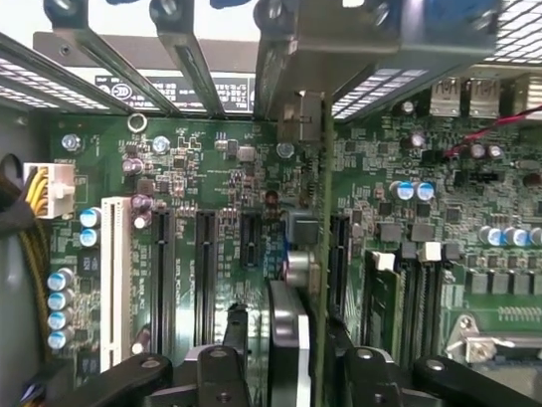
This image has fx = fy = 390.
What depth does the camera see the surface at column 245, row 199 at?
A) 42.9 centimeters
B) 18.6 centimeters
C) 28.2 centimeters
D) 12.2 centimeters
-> B
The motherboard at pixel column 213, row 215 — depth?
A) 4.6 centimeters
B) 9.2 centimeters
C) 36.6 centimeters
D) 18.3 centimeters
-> D
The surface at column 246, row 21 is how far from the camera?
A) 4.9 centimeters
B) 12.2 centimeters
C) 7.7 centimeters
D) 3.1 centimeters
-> C
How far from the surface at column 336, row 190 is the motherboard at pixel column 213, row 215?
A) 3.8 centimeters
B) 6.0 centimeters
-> B
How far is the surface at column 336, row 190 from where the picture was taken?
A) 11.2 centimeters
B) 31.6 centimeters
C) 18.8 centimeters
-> C
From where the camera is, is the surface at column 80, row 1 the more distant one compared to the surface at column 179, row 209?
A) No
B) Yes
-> A
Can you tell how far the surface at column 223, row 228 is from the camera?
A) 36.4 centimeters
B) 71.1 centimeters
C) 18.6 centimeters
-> C
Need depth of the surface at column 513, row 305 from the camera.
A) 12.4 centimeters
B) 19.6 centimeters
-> B
